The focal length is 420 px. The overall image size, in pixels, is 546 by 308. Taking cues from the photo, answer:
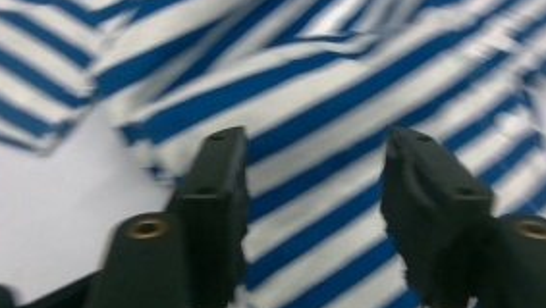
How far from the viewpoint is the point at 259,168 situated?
0.504ft

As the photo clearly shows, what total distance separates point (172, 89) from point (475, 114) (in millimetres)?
127

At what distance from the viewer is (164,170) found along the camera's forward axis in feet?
0.523

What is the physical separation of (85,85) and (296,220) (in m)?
0.110

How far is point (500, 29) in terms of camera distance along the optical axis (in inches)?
7.74

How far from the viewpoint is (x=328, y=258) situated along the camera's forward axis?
148 millimetres

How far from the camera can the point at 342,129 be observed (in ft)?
0.519

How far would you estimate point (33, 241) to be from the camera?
0.502ft

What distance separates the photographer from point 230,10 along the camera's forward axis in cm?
19.0

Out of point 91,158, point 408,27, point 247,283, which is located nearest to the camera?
point 247,283

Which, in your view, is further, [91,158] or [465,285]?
[91,158]

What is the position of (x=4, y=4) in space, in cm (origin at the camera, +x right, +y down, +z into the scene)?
(-13.0, -7.2, 21.0)

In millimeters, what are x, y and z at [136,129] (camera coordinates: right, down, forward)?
(-53, -9, 166)

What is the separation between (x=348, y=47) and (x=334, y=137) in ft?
0.161

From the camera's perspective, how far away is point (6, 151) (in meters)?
0.171

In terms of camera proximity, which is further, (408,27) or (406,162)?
(408,27)

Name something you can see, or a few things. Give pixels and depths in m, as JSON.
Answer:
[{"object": "striped cloth", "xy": [359, 70], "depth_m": 0.170}]

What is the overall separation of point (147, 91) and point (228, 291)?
11.8 centimetres
